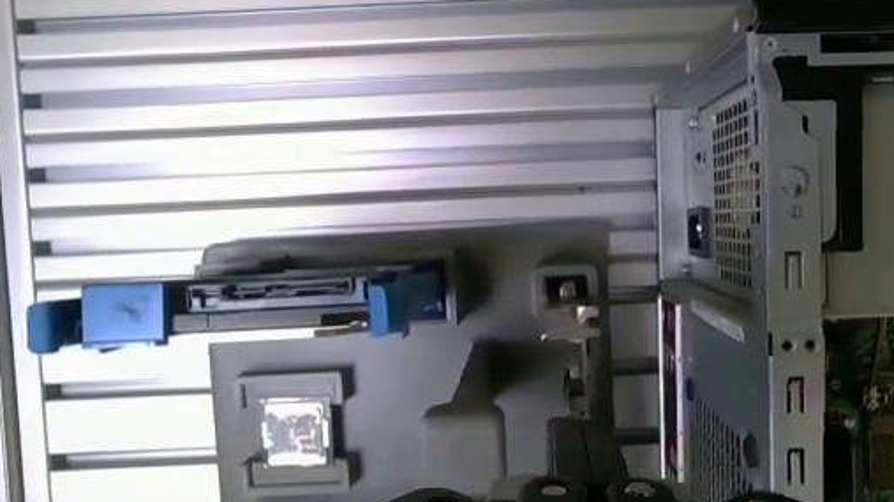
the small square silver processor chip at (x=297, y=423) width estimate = 4 centimetres
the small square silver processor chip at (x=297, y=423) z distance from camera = 36 centimetres
